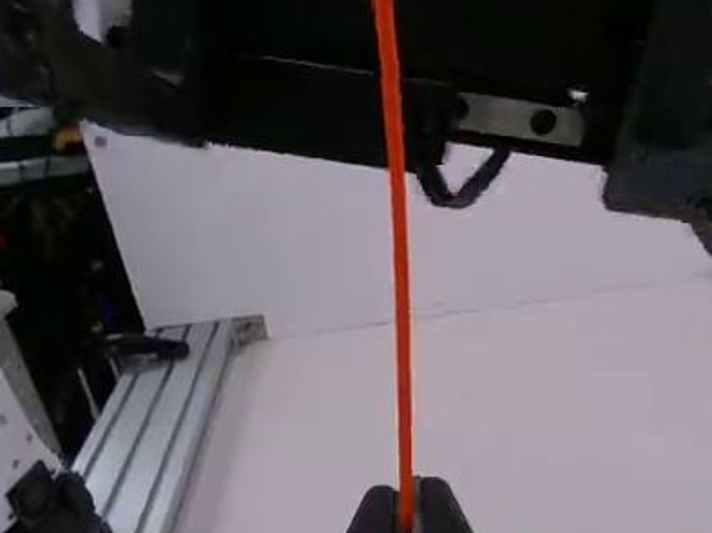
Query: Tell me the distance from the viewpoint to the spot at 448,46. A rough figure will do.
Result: 15 centimeters.
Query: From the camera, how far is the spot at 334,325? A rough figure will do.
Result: 95 centimeters.
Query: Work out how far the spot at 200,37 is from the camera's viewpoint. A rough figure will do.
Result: 14 centimeters.
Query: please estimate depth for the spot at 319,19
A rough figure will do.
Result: 15 centimeters.
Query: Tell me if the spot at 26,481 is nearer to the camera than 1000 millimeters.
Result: Yep.
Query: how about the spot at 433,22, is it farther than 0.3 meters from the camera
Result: Nope.
